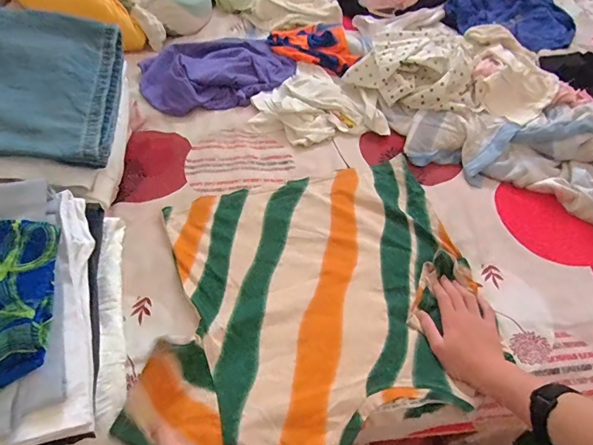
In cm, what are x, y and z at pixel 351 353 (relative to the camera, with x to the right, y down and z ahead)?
(7.9, 18.7, 57.7)

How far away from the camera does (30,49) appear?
0.675m

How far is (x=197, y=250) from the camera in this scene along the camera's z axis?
688 mm

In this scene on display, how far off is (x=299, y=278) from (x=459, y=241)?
0.983ft

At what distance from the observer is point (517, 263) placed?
2.282 ft

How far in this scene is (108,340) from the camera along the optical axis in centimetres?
56.7

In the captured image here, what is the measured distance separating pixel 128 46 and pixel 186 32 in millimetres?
179

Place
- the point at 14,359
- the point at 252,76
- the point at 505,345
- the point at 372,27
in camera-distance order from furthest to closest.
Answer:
the point at 372,27 → the point at 252,76 → the point at 505,345 → the point at 14,359

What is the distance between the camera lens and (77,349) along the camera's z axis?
1.600 ft

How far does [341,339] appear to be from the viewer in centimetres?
59.1

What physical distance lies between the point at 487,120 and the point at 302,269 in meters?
0.539

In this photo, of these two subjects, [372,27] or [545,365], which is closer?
[545,365]

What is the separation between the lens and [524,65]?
0.963 m

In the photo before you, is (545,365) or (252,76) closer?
(545,365)

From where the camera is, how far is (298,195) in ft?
2.571

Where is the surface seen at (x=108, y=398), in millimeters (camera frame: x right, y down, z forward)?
(-243, 227, 521)

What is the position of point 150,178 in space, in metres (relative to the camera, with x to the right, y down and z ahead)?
(-0.291, -0.088, 0.804)

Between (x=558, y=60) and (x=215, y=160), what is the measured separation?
0.993m

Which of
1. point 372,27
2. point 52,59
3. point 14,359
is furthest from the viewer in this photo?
point 372,27

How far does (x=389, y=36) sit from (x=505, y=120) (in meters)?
0.370

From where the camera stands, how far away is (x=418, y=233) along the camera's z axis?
73.1 cm

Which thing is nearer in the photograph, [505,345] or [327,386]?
[327,386]

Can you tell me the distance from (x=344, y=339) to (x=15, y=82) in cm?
65.0
